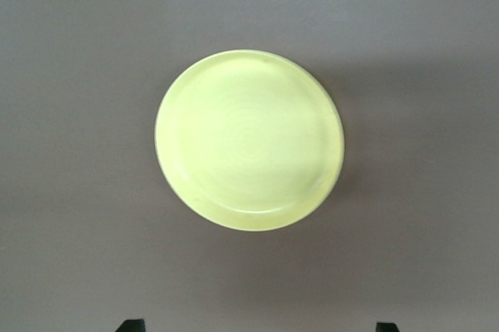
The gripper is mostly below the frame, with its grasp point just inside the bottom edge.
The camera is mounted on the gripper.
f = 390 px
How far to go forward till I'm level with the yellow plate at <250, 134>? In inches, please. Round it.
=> approximately 10 inches
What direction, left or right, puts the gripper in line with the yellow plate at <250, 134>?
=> left
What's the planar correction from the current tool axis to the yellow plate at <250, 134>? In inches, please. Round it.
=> left: 1 inch; up: 3 inches
